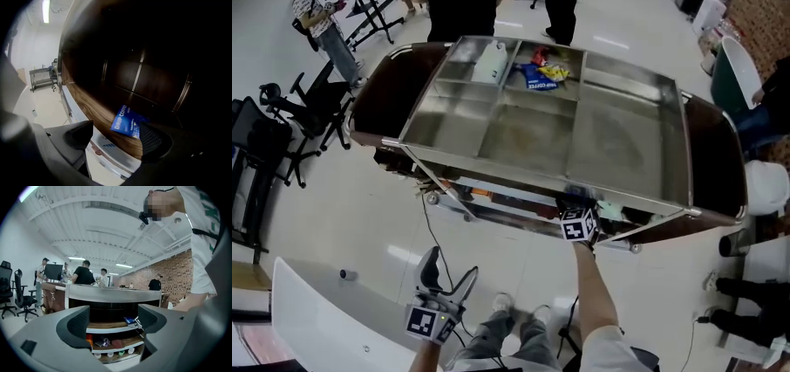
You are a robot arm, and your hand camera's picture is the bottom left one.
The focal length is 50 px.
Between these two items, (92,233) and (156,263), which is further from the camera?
(156,263)

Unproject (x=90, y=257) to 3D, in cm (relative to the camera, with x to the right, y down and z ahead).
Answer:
(-190.1, -155.7, 381.1)

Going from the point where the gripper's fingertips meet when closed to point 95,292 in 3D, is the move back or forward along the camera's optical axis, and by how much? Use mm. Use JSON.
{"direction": "forward", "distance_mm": 183}

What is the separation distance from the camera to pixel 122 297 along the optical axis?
1.071 ft

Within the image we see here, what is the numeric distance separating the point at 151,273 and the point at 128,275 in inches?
119.07

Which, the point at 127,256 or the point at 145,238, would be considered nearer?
the point at 145,238

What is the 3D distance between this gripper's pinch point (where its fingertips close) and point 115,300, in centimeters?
21.9

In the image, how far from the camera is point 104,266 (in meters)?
5.09

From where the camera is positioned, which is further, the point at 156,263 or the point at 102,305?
the point at 156,263

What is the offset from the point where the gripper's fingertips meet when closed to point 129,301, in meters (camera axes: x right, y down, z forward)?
(0.080, 0.097, 0.225)

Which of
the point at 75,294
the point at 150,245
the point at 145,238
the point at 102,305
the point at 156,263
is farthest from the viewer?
the point at 156,263

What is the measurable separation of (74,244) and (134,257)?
349.9cm

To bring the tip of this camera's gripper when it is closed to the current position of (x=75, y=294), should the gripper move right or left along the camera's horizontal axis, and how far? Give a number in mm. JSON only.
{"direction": "left", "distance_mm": 239}

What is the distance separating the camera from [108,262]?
4.29 metres

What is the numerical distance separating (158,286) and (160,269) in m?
1.23

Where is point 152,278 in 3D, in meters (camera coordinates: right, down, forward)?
(2.182, -0.006, 2.903)

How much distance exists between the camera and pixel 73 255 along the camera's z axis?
3.19 m

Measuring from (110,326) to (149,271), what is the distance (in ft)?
12.13

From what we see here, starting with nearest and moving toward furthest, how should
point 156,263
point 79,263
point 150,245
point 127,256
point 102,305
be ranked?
point 102,305
point 150,245
point 156,263
point 127,256
point 79,263

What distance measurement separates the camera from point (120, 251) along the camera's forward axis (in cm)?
263.0

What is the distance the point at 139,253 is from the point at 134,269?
206.2 cm

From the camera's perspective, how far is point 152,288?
6.088 feet

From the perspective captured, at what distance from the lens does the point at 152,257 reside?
9.857 feet

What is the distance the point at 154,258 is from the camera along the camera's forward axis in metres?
2.85

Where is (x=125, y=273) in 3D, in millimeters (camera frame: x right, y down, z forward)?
(1046, -515, 5745)

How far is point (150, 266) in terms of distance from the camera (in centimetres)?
312.1

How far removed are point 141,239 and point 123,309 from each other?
246.0cm
